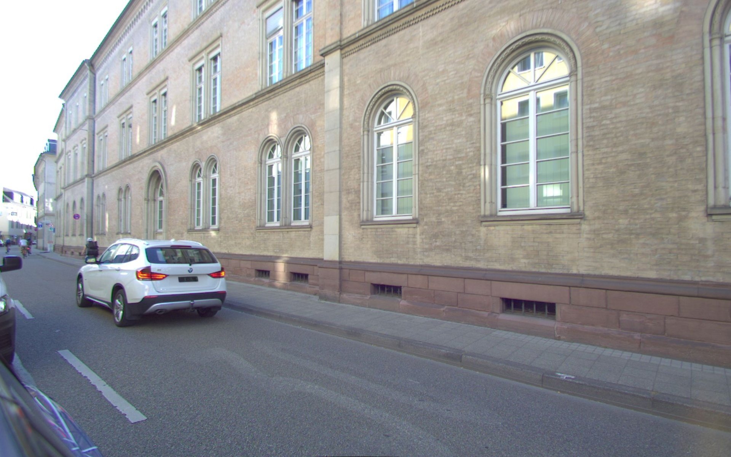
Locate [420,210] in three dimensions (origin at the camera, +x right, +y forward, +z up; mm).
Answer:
(1178, 7344, 312)

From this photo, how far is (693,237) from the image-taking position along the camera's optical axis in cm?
461

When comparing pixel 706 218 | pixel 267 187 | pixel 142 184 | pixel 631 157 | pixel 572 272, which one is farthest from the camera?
pixel 142 184

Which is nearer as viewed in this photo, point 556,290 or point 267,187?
point 556,290

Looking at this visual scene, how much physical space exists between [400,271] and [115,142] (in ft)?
78.3

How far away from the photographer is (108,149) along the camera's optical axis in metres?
24.9

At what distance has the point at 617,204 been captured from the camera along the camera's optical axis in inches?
203

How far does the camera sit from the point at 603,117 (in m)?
5.27

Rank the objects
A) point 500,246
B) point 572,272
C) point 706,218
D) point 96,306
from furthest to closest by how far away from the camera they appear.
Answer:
1. point 96,306
2. point 500,246
3. point 572,272
4. point 706,218

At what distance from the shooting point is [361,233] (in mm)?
8408

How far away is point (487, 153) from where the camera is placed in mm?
6433

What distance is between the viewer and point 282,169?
11.1 meters

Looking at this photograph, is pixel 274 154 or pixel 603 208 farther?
pixel 274 154

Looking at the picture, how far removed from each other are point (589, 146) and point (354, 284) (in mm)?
5107

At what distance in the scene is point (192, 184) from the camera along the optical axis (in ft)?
51.7

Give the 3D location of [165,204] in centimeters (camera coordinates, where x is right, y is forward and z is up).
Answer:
(-890, 1741, 102)

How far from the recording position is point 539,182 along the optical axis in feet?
19.9

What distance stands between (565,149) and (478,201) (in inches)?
62.2

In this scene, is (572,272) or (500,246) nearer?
(572,272)

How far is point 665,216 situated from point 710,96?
1.44 meters

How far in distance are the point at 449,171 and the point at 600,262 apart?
2.80 m

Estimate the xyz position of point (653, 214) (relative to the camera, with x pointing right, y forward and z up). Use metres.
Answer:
(3.76, 4.87, 0.16)

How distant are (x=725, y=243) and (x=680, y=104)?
1.72 m
